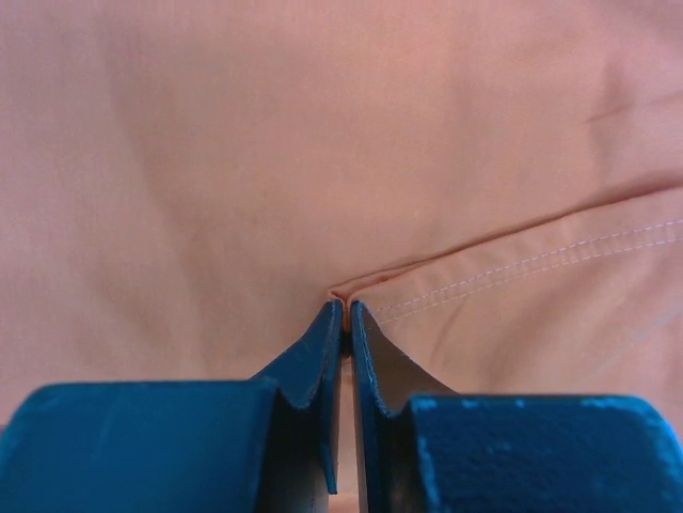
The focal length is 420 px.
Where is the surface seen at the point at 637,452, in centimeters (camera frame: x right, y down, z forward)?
(2.1, 1.4, 3.0)

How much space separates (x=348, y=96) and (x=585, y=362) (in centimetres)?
14.5

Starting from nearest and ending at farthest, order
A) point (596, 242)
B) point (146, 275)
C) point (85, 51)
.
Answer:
point (85, 51) < point (146, 275) < point (596, 242)

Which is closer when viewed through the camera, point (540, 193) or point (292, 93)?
point (292, 93)

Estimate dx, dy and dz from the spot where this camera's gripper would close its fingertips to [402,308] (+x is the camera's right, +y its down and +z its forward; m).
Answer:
(0.021, -0.001, 0.008)

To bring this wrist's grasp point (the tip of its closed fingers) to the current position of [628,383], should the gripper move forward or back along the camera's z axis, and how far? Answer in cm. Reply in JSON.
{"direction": "forward", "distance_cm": 3.8}

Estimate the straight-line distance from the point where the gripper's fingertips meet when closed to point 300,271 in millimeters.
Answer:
22

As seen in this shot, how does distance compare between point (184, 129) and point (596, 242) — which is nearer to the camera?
point (184, 129)

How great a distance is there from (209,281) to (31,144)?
2.59 inches

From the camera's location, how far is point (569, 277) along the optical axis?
165mm

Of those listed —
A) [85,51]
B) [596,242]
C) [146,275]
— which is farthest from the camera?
[596,242]

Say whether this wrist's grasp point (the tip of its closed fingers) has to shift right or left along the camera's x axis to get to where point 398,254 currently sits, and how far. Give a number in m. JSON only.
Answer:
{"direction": "right", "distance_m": 0.019}

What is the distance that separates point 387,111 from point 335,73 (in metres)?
0.02

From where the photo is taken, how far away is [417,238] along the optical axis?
0.15m

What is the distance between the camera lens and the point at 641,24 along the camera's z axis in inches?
5.46

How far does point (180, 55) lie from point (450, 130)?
0.286ft

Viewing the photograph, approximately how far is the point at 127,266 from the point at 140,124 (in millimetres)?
47

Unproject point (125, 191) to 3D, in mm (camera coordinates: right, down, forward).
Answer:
(-71, -22, 131)

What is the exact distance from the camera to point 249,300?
0.495 ft

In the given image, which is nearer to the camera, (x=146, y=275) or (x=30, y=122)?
(x=30, y=122)

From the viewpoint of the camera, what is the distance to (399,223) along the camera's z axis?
0.492 ft

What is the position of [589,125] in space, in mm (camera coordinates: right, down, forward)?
(86, -49, 148)

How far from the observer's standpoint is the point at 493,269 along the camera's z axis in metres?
0.16

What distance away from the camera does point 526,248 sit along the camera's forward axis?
0.522 feet

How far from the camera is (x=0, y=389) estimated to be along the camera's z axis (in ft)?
0.48

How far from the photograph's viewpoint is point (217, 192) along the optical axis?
0.14 m

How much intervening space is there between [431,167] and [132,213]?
10.0 centimetres
